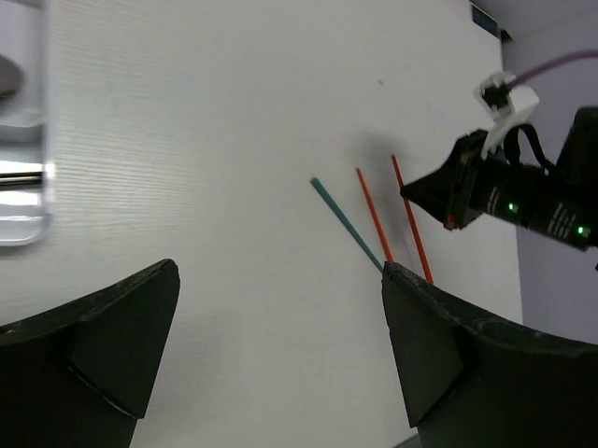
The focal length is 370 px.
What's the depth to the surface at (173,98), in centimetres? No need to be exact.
32
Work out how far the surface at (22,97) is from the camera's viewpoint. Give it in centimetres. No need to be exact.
25
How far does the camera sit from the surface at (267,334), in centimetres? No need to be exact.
36
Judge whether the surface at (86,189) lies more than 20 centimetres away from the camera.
yes
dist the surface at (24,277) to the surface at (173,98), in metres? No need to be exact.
0.18
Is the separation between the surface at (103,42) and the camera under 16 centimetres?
no
